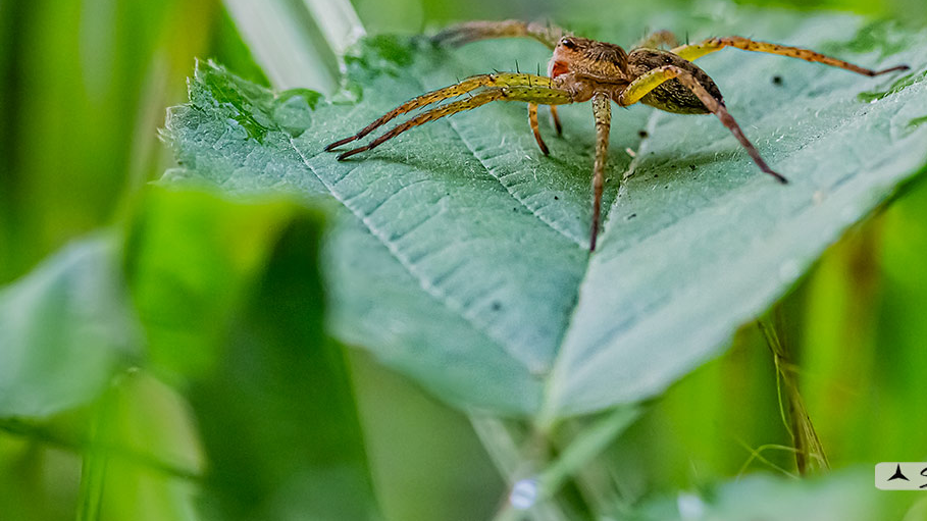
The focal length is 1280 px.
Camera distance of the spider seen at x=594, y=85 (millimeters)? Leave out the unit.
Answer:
100
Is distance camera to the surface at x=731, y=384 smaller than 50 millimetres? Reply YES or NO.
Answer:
NO
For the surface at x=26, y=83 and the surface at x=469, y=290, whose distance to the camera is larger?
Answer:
surface at x=26, y=83
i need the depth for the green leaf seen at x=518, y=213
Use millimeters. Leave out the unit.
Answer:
80
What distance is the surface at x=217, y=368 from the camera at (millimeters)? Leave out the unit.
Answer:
78
